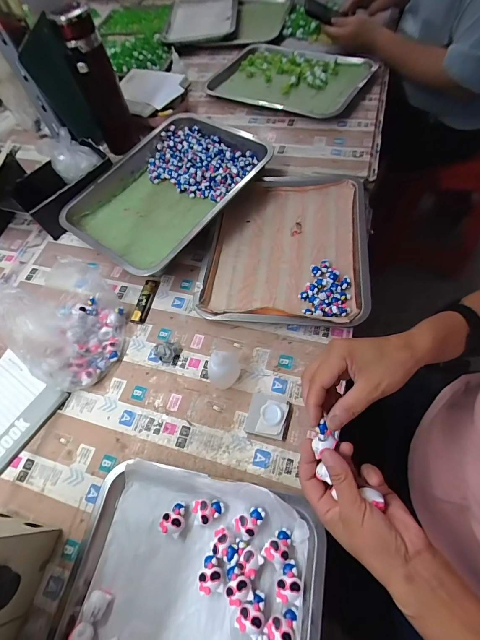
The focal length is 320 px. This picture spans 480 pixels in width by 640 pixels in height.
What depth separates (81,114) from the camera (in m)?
0.602

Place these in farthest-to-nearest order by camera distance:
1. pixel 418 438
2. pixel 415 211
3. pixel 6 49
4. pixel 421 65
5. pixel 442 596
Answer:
pixel 415 211
pixel 421 65
pixel 6 49
pixel 418 438
pixel 442 596

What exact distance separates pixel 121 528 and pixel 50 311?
0.301 metres

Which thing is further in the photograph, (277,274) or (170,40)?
(170,40)

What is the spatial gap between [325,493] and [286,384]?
0.472 ft

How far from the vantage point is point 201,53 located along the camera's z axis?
0.756 metres

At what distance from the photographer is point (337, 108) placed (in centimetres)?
64.4

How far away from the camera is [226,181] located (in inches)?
22.57

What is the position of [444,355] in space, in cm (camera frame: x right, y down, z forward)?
(22.5, 3.9, 35.5)

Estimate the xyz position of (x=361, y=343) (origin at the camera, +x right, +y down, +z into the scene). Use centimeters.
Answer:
(12.1, 2.3, 32.1)

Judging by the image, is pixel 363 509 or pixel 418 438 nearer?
pixel 363 509

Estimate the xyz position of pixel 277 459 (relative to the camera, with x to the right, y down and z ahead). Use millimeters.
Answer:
(46, 170, 391)

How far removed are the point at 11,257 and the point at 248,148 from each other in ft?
1.612

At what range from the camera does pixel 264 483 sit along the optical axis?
14.97 inches

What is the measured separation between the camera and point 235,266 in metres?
0.543

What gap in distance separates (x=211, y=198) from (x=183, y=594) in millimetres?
563

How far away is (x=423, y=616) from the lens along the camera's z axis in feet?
0.843

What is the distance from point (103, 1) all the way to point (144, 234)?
87.5 cm

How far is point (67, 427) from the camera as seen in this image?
1.448ft

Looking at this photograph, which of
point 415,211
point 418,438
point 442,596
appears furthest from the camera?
point 415,211

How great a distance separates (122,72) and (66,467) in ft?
2.845

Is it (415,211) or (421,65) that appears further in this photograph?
(415,211)

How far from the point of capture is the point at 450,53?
0.640 metres
